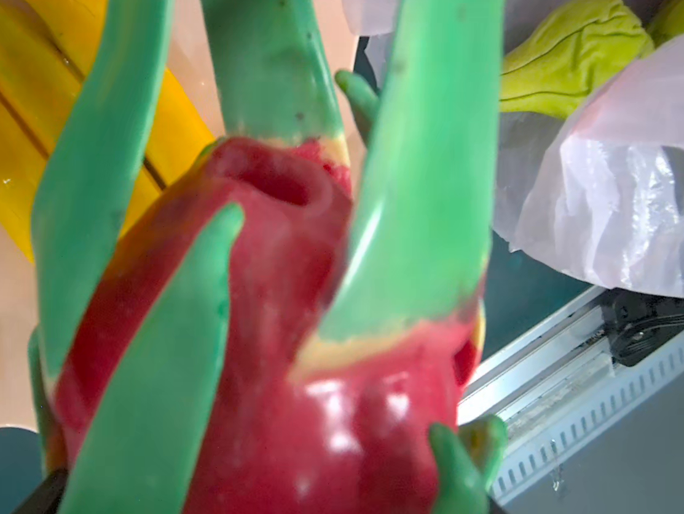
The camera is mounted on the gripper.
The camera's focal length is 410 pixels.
Give me the depth of pixel x=665, y=458.
a) 0.063 m
b) 0.123 m
c) 0.239 m
d) 0.465 m
Answer: d
From the camera's point of view, how much farther is pixel x=576, y=71 than pixel x=652, y=141?
a) 0.098 m
b) 0.053 m
Answer: b
Tell me the distance from the viewpoint to pixel x=570, y=137.
a) 0.145 m
b) 0.058 m
c) 0.228 m
d) 0.092 m
Answer: c
How far is pixel x=670, y=484 to pixel x=665, y=458?
a) 0.057 m
b) 0.034 m
Answer: b
From where this photo was taken, how far away is pixel x=670, y=484?
a) 0.478 m
b) 0.300 m
Answer: a
Pixel x=678, y=279 is it farther from camera than pixel x=83, y=478?
a) Yes
b) No
Answer: a
